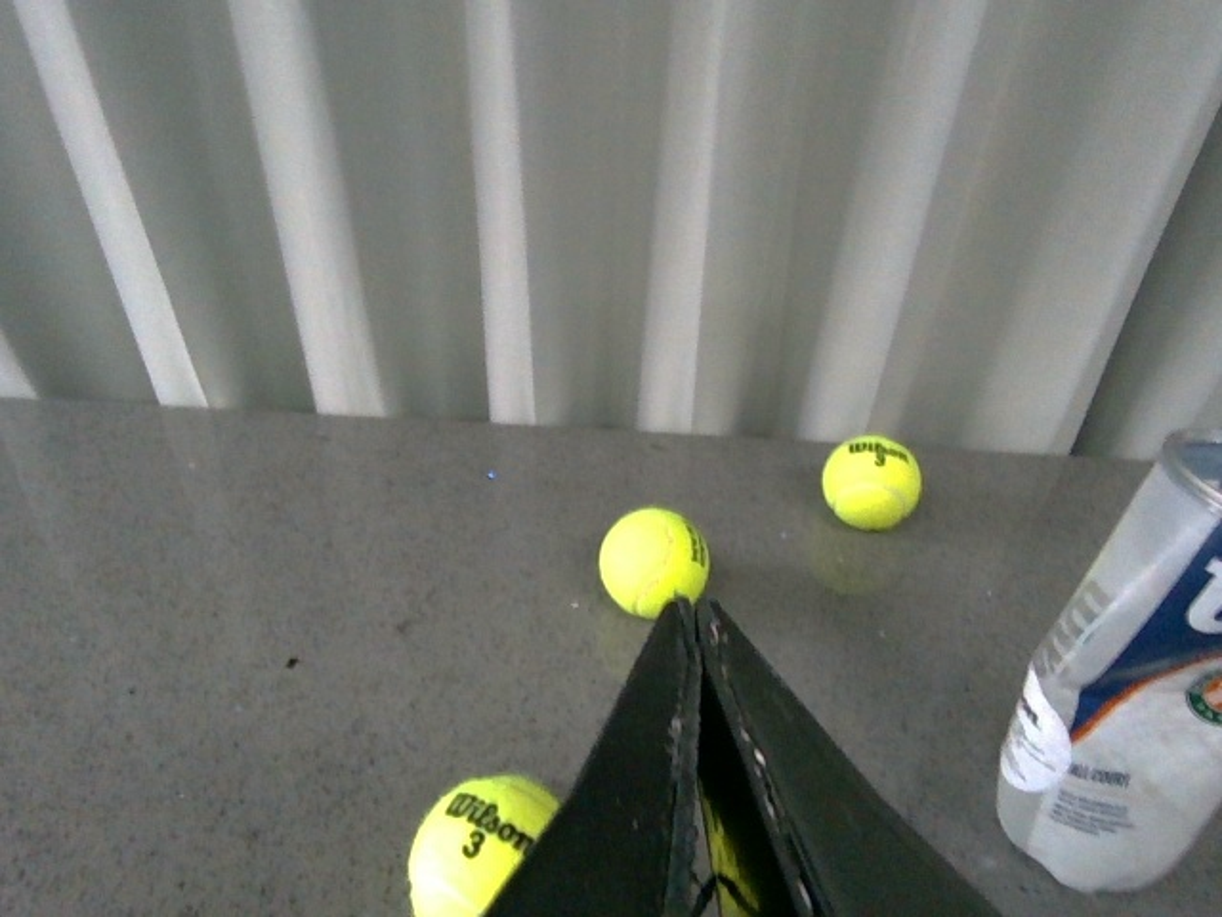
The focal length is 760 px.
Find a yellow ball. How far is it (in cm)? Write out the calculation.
Position in the image: (655, 554)
Opposite edges: (604, 580), (703, 539)
Apparent size = √((703 − 604)² + (580 − 539)²) = 107 px
Physical size ≈ 6.4 cm
Depth = focal length × physical size / apparent size = 760 × 6.4 / 107 = 45.5 cm
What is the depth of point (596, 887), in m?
0.057
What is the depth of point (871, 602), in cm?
50.4
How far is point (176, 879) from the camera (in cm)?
32.9
